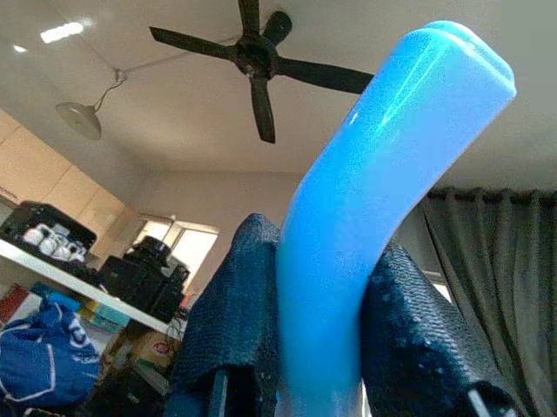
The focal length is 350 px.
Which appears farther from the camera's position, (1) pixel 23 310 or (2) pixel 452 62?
(1) pixel 23 310

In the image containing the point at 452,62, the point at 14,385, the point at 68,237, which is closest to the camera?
the point at 452,62

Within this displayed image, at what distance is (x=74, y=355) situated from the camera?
95.9 cm

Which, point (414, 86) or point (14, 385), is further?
point (14, 385)

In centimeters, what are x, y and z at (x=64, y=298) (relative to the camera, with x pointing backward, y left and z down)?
(-107.0, 65.4, 29.1)

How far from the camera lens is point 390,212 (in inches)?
2.68

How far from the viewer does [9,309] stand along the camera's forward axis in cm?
94.5

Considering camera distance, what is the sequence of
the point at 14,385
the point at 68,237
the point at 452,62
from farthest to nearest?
1. the point at 68,237
2. the point at 14,385
3. the point at 452,62

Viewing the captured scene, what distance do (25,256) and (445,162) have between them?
1155mm

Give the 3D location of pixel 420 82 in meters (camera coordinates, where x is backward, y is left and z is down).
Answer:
(-0.065, -0.026, -0.023)

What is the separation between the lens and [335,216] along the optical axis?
0.219ft

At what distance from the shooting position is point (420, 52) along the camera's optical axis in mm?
65

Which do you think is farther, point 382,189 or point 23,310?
point 23,310

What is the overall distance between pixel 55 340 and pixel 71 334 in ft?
0.17

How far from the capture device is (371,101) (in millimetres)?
68

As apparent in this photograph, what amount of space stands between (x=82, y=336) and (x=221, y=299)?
3.808 ft

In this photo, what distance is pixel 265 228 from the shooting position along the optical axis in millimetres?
83

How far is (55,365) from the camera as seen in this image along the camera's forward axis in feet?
2.96

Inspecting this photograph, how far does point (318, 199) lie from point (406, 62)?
3.1cm

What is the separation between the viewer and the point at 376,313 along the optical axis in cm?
6.6

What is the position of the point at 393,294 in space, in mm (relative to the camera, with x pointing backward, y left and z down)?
(-63, -21, 16)

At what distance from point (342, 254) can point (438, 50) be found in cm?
4.2
